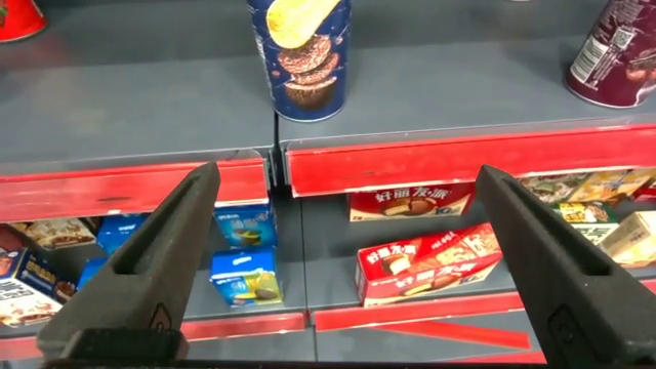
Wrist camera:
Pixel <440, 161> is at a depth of 0.29 meters.
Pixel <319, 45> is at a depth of 0.24 meters.
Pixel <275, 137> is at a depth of 0.28 meters.
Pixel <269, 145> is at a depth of 0.27 meters.
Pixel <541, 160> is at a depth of 0.29 meters.
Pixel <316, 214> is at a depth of 0.68 meters.
